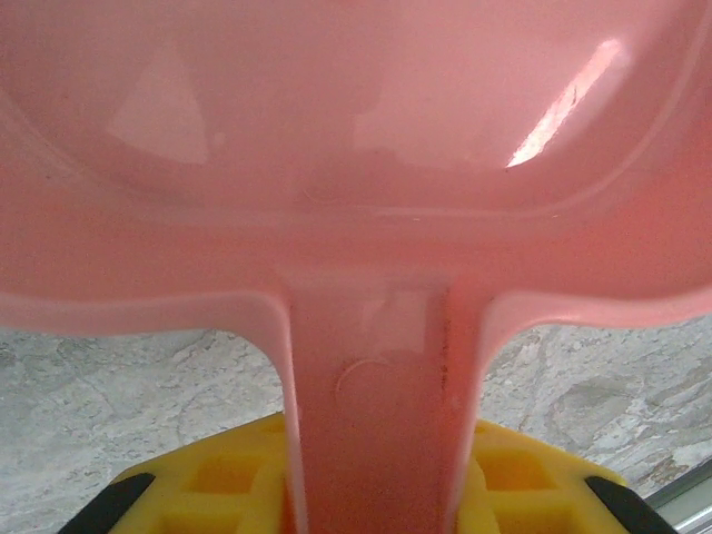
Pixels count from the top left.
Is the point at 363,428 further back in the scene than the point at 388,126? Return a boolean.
False
